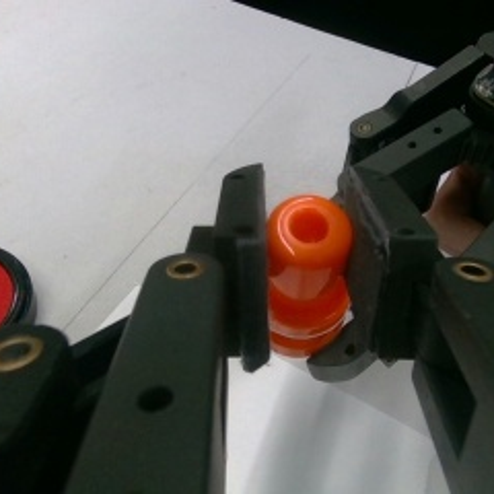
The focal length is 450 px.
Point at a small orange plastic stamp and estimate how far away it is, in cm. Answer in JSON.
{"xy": [307, 223], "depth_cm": 10.2}
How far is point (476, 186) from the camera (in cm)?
18.2
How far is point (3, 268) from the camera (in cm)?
19.4
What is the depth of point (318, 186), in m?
0.285
